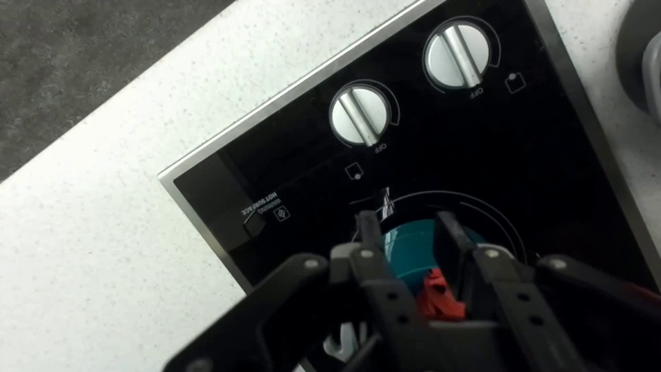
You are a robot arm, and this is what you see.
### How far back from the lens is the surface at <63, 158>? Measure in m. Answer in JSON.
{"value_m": 0.320}

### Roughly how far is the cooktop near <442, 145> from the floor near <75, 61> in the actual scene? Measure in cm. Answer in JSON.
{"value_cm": 134.8}

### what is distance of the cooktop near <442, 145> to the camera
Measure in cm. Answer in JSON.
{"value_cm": 27.6}

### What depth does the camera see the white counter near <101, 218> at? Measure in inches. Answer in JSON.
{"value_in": 13.1}

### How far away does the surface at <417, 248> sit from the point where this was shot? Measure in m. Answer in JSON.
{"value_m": 0.237}

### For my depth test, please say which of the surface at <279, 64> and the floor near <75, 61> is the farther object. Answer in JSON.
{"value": "floor near <75, 61>"}

